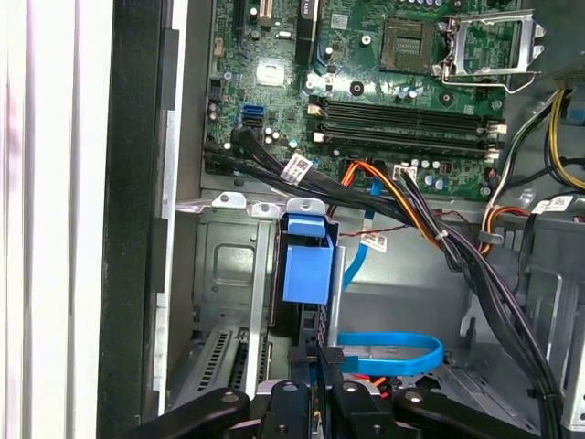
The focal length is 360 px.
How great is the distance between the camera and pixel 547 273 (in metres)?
0.240

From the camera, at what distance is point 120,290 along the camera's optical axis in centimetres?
14.8

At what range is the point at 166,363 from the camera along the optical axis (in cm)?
16.0

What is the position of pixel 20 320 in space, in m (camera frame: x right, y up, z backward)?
(-0.246, -0.087, -0.326)

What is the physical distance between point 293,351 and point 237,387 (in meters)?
0.101

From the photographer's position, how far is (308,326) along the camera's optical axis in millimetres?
175

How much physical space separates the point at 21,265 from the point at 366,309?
0.314 meters

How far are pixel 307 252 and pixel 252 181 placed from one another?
15.8 cm

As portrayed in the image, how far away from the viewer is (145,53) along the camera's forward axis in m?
0.140

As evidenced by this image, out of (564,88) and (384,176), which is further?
(564,88)

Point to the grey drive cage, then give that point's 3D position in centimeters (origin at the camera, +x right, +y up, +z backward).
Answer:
(224,265), at (-5.9, -3.6, -32.2)

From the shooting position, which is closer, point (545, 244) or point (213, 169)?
point (545, 244)

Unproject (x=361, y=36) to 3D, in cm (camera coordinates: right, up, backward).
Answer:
(5.8, 15.4, -29.4)

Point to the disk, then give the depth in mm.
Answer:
(306,265), 166 mm

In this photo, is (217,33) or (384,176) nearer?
(384,176)

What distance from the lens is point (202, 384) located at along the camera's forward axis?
0.229 metres

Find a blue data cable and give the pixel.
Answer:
[402, 368]

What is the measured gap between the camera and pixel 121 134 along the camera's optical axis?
0.467 feet

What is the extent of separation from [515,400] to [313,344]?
19.3cm

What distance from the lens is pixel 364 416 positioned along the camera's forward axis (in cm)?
9.6
